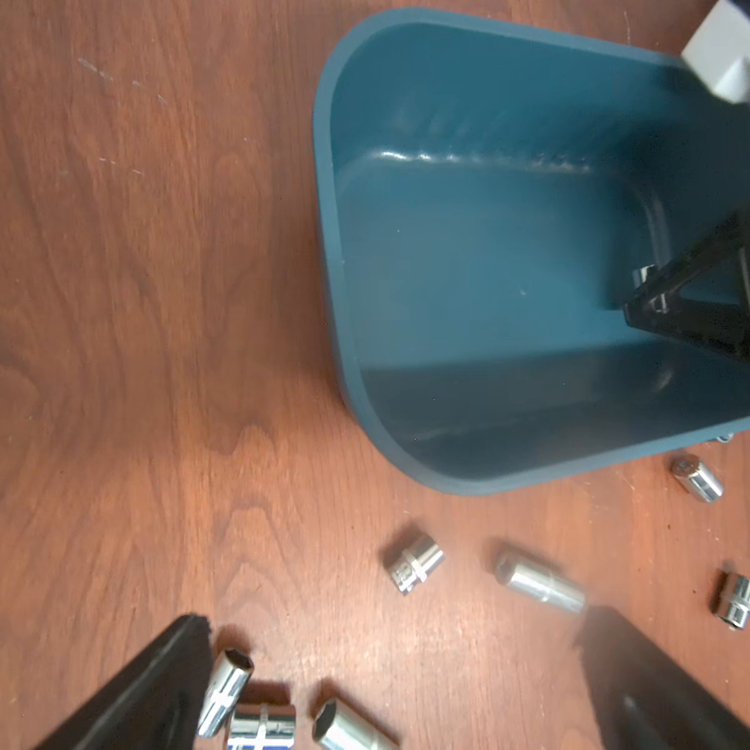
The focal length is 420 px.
Query: need to line up on the shallow teal-blue plastic storage box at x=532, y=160, how much each way
Reply in plain English.
Result: Lining the jaws up with the shallow teal-blue plastic storage box requires a translation of 7.4 cm to the right and 8.5 cm up.
Query: How far ahead, along the approach direction, is the shallow teal-blue plastic storage box from the gripper fingers? Reply in plain English.
Result: Only counting the approach direction, the shallow teal-blue plastic storage box is forward of the fingertip plane by 20.5 cm.
